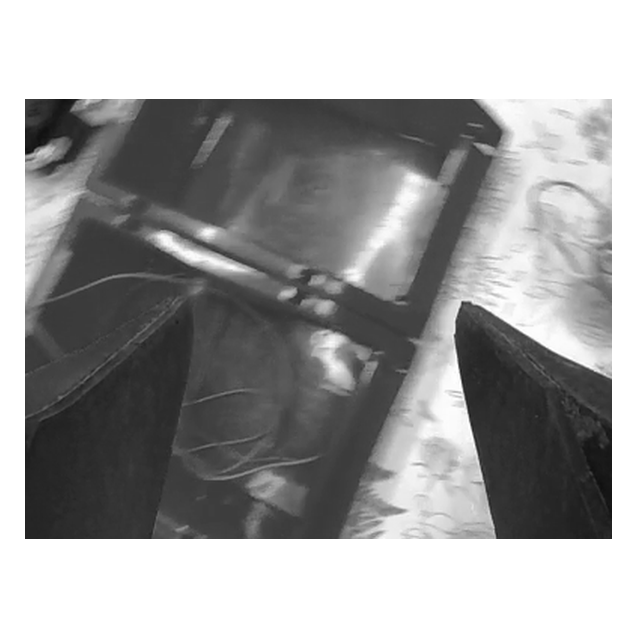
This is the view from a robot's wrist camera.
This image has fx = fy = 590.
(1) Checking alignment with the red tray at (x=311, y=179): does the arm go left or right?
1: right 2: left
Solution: 2
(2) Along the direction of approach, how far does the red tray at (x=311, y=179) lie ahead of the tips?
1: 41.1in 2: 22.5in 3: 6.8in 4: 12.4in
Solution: 3
